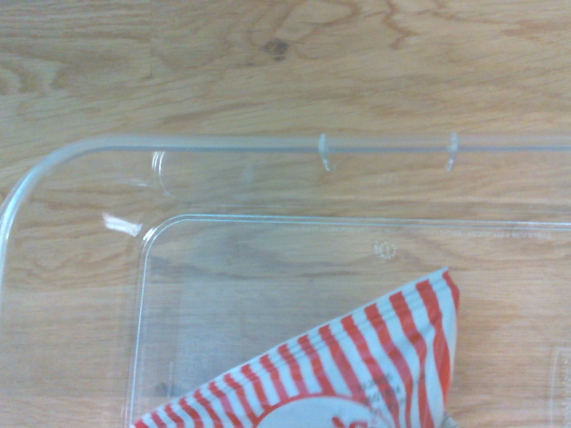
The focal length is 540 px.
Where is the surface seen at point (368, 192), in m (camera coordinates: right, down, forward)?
(0.037, -0.008, 0.244)

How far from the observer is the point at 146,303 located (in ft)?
0.843

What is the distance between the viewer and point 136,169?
0.265m

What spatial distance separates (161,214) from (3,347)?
102mm

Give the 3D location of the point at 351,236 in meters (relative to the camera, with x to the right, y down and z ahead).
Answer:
(0.029, 0.013, 0.243)

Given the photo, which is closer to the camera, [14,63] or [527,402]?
[527,402]

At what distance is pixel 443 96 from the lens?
0.241m

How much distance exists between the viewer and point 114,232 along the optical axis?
264 mm

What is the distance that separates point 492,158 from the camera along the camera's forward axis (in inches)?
9.28

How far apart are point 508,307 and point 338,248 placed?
2.94 inches

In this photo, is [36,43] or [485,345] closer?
[485,345]

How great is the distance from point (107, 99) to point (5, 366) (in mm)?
139

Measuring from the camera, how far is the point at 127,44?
0.893ft

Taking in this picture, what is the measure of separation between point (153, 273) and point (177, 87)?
91 millimetres

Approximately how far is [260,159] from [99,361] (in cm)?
12.2

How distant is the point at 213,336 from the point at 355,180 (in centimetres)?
9.7

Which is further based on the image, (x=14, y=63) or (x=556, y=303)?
(x=14, y=63)

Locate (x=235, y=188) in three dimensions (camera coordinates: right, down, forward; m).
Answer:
(-0.024, -0.010, 0.255)

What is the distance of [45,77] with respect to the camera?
0.912ft

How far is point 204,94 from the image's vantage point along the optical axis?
10.29 inches

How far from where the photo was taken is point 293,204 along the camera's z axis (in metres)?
0.249
